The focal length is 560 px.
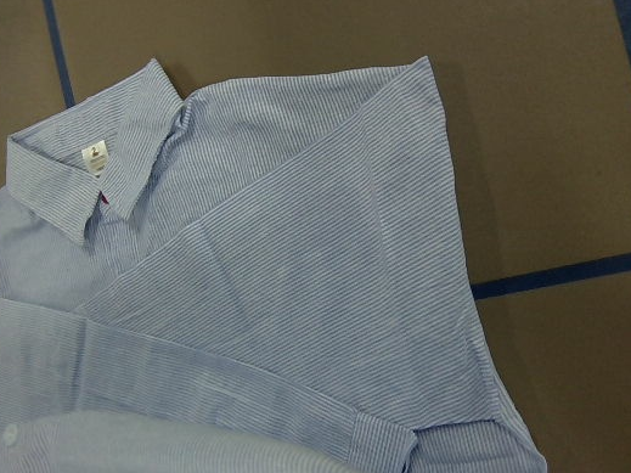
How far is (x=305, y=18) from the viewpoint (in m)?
0.378

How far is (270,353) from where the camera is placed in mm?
399

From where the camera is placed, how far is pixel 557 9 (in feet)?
1.053

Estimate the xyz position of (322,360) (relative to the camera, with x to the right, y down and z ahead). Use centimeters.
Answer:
(0.5, 8.4, 38.3)

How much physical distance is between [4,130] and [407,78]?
36.2 cm

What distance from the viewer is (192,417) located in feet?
1.414

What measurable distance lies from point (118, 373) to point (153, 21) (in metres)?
0.278

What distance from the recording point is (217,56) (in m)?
0.407

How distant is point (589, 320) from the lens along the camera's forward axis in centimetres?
32.5

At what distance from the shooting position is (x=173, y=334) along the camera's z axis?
43.3 centimetres

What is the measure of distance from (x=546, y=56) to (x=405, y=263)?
0.147m

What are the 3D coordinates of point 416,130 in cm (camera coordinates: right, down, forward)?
(6.2, -6.5, 34.4)

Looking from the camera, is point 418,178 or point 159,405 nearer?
point 418,178

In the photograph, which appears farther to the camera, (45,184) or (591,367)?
(45,184)

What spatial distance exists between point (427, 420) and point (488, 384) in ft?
0.151

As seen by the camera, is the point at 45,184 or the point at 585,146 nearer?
the point at 585,146

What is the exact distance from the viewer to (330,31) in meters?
0.372

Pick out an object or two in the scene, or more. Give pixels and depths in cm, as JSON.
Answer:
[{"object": "collar", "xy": [94, 170], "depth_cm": 45.7}]
